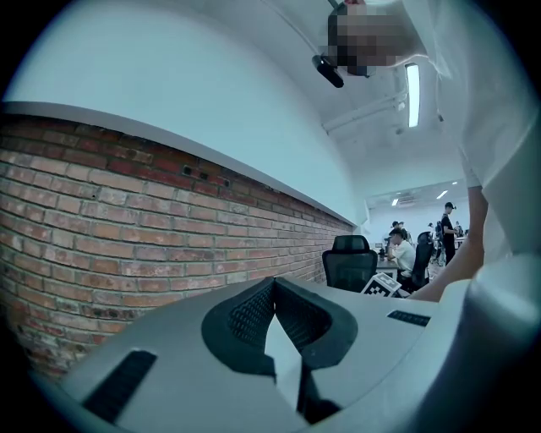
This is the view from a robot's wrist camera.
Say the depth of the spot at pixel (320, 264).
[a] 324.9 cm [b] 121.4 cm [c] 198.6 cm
b
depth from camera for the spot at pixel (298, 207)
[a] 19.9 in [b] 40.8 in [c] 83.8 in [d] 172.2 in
b
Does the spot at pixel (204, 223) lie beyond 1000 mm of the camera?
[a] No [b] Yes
a
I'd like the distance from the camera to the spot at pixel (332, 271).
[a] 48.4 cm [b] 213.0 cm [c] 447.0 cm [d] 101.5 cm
d
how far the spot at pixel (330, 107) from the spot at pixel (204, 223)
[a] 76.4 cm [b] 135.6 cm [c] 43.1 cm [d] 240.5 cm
d
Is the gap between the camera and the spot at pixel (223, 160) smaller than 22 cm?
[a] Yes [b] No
b
